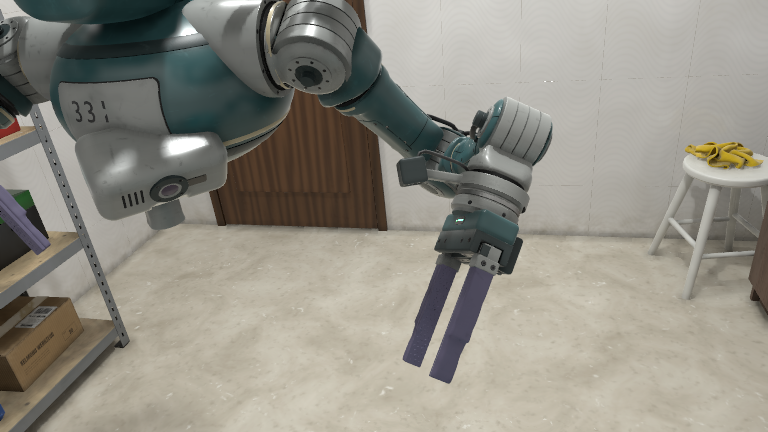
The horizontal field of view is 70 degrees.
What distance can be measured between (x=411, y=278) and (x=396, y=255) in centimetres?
19.9

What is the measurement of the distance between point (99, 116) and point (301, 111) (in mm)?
1920

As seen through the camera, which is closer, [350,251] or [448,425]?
[448,425]

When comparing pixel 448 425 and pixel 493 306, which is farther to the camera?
pixel 493 306

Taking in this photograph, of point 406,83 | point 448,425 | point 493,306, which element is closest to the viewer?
point 448,425

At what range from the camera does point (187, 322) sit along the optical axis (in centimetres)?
214.4

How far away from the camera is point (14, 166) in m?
2.055

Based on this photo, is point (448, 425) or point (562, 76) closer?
point (448, 425)

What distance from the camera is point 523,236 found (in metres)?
2.482

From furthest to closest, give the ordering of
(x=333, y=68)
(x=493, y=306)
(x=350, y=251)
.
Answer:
(x=350, y=251) > (x=493, y=306) > (x=333, y=68)

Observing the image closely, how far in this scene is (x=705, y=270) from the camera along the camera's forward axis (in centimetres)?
212.6

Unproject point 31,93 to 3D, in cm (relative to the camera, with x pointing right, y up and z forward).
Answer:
(-44.8, 15.6, 70.0)

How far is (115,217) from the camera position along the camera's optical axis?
22.54 inches

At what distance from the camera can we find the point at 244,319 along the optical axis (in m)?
2.126

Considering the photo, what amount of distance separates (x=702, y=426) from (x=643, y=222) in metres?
1.033

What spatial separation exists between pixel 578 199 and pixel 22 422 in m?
2.154

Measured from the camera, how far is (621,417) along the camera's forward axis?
155.1cm

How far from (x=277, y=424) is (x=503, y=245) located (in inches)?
54.30

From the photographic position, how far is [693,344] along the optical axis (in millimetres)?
1779

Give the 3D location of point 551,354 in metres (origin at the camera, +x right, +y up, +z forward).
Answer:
(0.548, -0.453, 1.799)

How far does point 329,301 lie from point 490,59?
3.772ft

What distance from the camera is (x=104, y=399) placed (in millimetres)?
1810

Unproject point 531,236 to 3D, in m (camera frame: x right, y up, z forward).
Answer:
(0.664, -0.092, 2.475)
